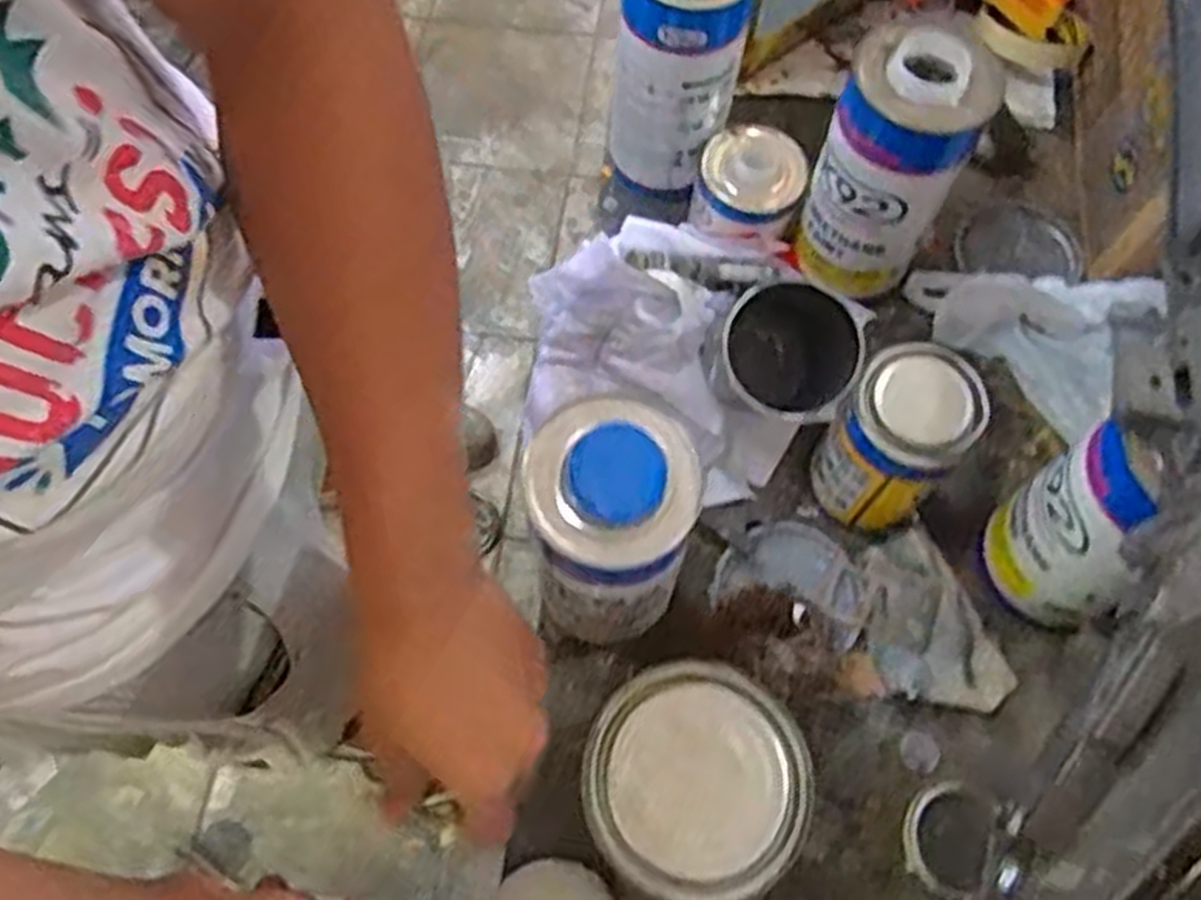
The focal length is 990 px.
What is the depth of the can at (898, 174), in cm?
62.9
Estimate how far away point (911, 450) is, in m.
0.55
